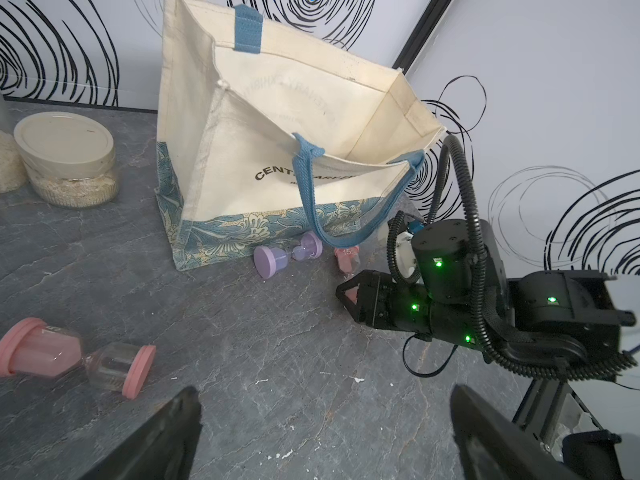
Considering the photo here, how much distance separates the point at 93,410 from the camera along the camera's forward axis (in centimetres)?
24.1

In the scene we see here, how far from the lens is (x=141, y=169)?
40.0 cm

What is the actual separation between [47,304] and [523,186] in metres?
0.786

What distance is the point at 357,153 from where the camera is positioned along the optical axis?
50.4 cm

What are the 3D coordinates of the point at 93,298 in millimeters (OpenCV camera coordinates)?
(-239, 58, 286)

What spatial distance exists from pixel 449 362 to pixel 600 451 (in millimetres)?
188

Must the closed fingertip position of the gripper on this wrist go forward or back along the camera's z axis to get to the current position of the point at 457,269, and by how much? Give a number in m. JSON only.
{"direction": "forward", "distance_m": 0.137}

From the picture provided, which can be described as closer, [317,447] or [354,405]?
[317,447]

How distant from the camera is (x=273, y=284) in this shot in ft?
1.278

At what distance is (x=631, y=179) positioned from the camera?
451 mm

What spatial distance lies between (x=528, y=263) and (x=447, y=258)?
1.634 feet

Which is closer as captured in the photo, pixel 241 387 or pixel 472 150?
pixel 241 387

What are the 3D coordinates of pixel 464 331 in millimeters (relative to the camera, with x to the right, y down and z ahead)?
(141, 84, 258)

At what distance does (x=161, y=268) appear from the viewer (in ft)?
1.096

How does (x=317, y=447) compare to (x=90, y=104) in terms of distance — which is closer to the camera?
(x=317, y=447)

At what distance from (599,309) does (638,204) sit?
42.7 cm

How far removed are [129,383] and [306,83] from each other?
386 millimetres

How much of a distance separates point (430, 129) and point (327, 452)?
1.344 ft

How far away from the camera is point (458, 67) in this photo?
62.9cm

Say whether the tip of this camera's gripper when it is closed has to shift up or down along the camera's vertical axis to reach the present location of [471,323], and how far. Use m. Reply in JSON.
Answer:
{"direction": "down", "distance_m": 0.022}

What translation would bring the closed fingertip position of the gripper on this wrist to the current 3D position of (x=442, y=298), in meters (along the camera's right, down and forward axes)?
(0.115, 0.001, 0.158)

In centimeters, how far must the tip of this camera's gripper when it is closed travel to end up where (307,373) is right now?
26.8

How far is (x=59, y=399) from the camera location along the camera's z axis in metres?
0.235

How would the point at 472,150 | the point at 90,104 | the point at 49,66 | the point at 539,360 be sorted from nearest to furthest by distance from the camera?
1. the point at 539,360
2. the point at 49,66
3. the point at 90,104
4. the point at 472,150

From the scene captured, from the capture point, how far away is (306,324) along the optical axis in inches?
14.84

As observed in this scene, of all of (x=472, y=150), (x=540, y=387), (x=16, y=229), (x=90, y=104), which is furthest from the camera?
(x=472, y=150)

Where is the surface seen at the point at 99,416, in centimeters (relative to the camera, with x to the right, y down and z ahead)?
(-19.6, 14.7, 24.1)
